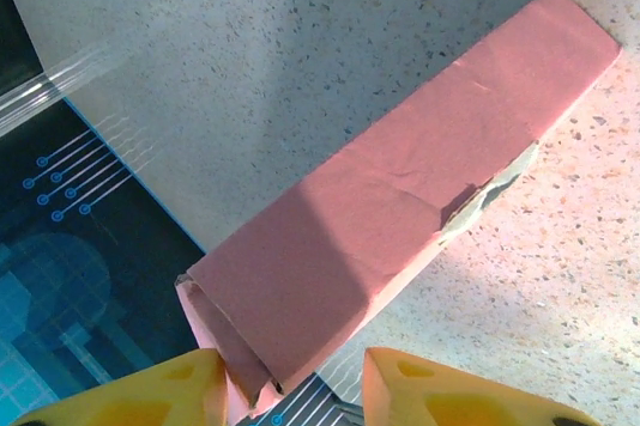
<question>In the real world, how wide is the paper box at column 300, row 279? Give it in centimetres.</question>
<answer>3.1</answer>
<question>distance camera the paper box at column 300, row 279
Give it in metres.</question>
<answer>0.091</answer>
